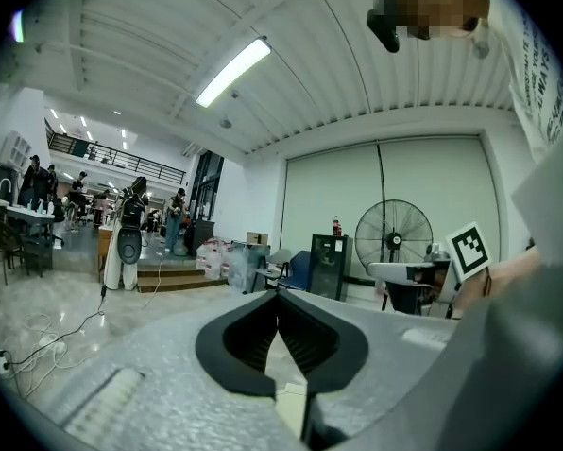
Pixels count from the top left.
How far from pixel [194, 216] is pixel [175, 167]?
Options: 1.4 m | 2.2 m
2.2 m

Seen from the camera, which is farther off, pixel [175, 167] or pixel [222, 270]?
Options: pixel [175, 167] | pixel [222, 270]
pixel [175, 167]

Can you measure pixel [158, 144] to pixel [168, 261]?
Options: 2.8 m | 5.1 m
5.1 m

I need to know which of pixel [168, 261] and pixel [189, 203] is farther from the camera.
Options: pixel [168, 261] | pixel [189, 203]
pixel [189, 203]

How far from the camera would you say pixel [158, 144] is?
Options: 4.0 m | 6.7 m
4.0 m

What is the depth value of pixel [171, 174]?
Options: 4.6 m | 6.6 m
4.6 m

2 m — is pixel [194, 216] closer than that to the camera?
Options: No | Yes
No

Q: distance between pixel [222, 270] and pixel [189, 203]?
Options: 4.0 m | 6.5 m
4.0 m

